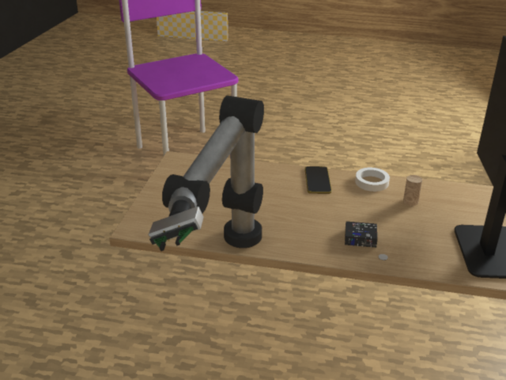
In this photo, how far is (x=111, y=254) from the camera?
2.618m

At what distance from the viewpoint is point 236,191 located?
5.280 feet

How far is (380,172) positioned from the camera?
6.479ft

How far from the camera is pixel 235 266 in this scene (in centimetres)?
255.8

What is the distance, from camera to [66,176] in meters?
3.140

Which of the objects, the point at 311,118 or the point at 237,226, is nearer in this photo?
the point at 237,226

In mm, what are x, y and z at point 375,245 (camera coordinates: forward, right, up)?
(1680, 327, -147)

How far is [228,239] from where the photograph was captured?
5.506 ft

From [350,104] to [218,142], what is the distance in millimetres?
2543

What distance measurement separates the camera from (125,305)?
2362 millimetres

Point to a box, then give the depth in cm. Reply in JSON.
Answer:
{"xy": [360, 234], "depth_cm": 168.4}

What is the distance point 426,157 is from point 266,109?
1.021m

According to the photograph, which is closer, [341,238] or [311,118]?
[341,238]

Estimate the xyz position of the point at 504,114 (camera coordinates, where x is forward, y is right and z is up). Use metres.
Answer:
(1.615, 0.647, 0.195)

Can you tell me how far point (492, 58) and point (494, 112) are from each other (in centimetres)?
317.5

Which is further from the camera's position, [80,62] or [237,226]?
[80,62]

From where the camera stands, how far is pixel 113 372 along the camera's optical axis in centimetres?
208.9

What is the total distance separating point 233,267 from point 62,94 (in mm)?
2050
